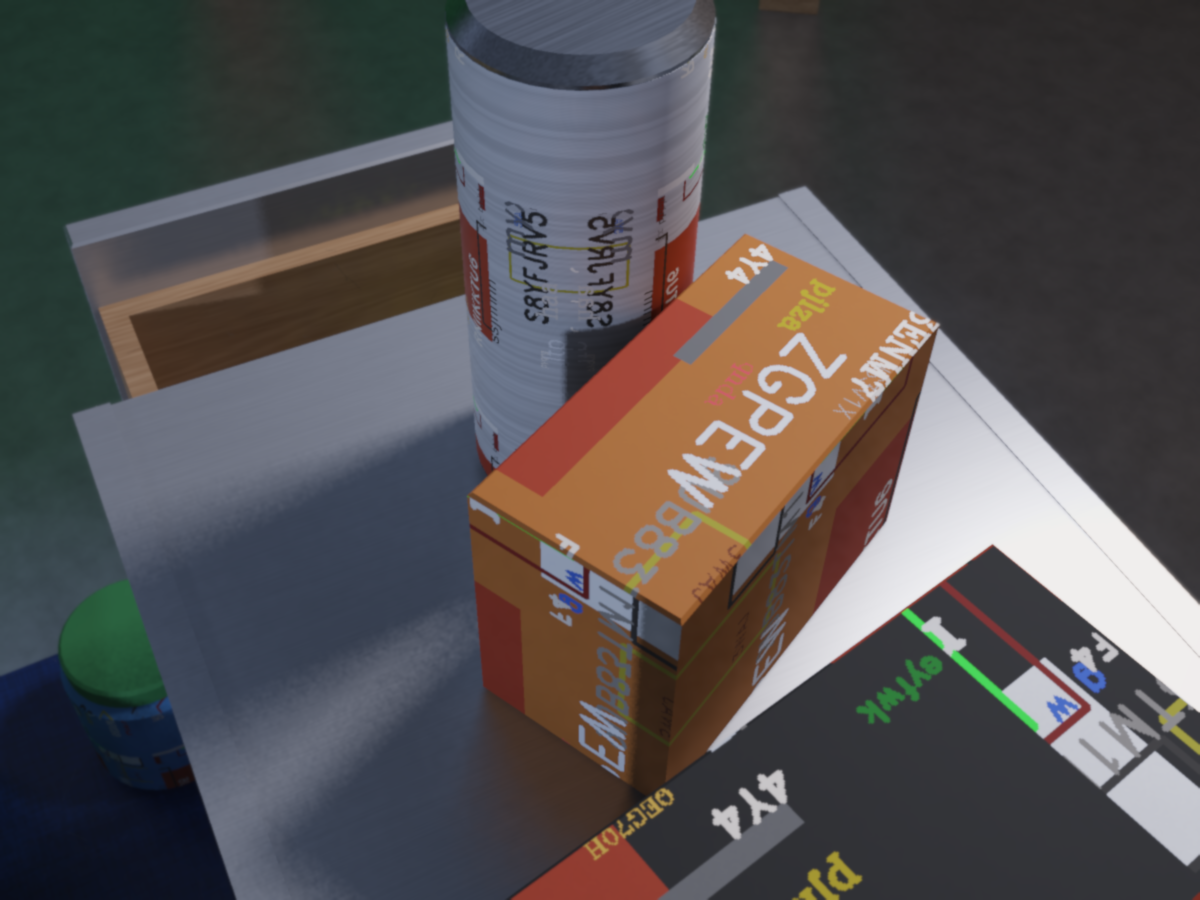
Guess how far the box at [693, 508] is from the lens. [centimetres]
27.1 centimeters.
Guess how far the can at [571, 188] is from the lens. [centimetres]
27.7 centimeters.
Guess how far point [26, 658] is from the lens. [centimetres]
196.1 centimeters.
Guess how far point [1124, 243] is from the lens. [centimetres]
259.4 centimeters.
